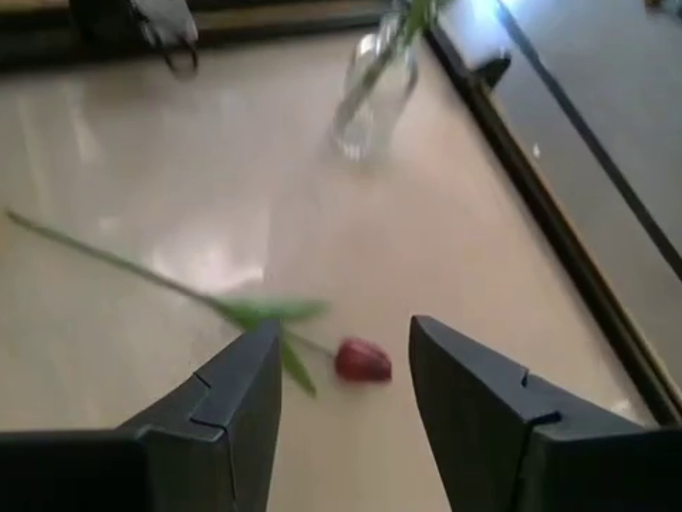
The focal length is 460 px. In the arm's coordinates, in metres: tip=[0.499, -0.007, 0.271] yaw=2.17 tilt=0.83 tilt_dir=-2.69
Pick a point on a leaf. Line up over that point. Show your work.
Leaf: pixel (293, 364)
Spot straight below the gripper: (268, 438)
Offset right in the picture ≈ 0.017 m
Offset up in the picture ≈ 0.057 m
Picture right, in the arm's axes = (cos(yaw), sin(yaw)) = (cos(2.17), sin(2.17)) = (-0.564, 0.826)
Picture up, in the arm's axes = (-sin(yaw), cos(yaw)) = (-0.826, -0.564)
Move = offset right × picture right + offset up × picture up = 0.017 × (-0.564, 0.826) + 0.057 × (-0.826, -0.564) = (-0.057, -0.018) m
Goal = tip + move = (0.499, -0.007) + (-0.057, -0.018) = (0.442, -0.025) m
Length of the move = √((-0.057)² + (-0.018)²) = 0.060 m
Lined up before moving (within 0.02 m)? 0.060 ≥ 0.02, so no
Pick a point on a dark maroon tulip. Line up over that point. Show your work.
Dark maroon tulip: pixel (363, 360)
Spot straight below the gripper: (268, 438)
Offset right in the picture ≈ 0.070 m
Offset up in the picture ≈ 0.059 m
Picture right, in the arm's axes = (cos(yaw), sin(yaw)) = (cos(2.17), sin(2.17)) = (-0.564, 0.826)
Picture up, in the arm's axes = (-sin(yaw), cos(yaw)) = (-0.826, -0.564)
Move = offset right × picture right + offset up × picture up = 0.070 × (-0.564, 0.826) + 0.059 × (-0.826, -0.564) = (-0.088, 0.025) m
Goal = tip + move = (0.499, -0.007) + (-0.088, 0.025) = (0.411, 0.018) m
Length of the move = √((-0.088)² + 0.025²) = 0.091 m
Lined up before moving (within 0.02 m)? 0.091 ≥ 0.02, so no
